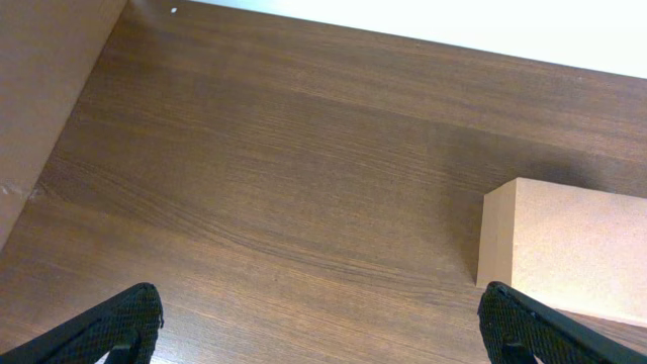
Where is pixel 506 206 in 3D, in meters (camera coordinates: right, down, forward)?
(0.226, 0.029, 0.404)

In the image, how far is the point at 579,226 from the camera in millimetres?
370

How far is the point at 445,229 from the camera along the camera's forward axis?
0.481 metres

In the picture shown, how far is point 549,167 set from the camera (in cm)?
49.4

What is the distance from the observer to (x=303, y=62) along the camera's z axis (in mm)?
574

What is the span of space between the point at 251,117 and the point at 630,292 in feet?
1.784

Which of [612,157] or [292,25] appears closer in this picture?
[612,157]

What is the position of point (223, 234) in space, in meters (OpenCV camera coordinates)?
(-0.153, 0.078, 0.503)

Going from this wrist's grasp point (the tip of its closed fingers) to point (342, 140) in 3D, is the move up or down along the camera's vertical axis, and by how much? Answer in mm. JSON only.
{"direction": "up", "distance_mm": 103}

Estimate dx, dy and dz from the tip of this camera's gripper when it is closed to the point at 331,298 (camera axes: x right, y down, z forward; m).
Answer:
(0.011, 0.131, 0.371)

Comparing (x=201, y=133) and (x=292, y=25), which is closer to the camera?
(x=201, y=133)

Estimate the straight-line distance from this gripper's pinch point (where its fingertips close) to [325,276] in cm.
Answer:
39.3

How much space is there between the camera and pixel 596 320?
434 millimetres

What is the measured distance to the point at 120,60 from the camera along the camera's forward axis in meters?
0.604

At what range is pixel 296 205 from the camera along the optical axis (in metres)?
0.506

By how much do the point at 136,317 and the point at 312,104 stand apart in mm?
497

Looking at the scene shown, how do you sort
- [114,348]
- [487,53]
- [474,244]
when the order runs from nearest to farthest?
[114,348]
[474,244]
[487,53]

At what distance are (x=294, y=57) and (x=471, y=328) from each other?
508 millimetres

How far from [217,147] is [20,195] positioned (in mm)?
332

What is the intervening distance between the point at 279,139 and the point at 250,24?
9.40 inches

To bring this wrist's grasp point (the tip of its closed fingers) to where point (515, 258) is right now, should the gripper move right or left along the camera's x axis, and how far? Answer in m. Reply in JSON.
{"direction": "right", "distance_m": 0.215}

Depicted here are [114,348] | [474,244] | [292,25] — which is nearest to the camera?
[114,348]

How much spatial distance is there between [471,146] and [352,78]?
224 millimetres

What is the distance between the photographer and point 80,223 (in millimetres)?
525

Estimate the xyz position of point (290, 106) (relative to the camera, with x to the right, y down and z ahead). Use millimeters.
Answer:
(-56, -128, 553)

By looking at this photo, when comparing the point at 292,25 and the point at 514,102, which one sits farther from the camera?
the point at 292,25

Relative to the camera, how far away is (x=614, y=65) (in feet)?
1.697
